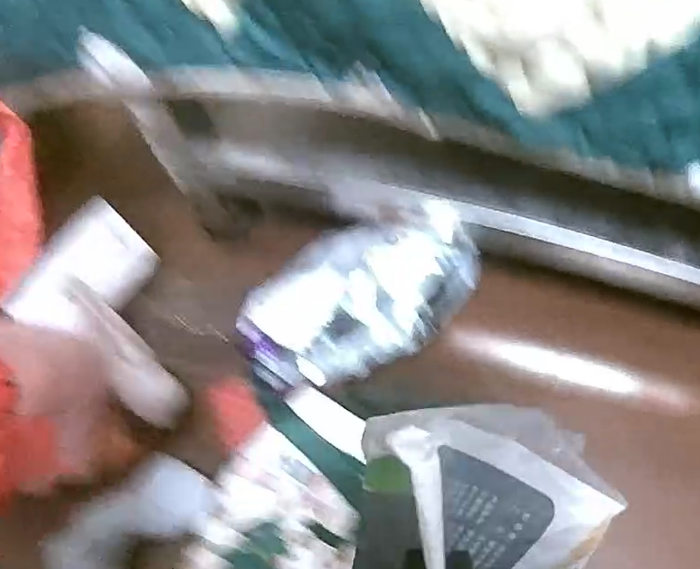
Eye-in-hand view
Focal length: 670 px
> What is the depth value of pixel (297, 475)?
37.8 cm.
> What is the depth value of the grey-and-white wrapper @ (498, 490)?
12.6 cm.
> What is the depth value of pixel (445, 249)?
41.5 cm.
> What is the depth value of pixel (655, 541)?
37.1 cm.
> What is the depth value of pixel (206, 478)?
43.3 cm.
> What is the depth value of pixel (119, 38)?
30.0 cm.
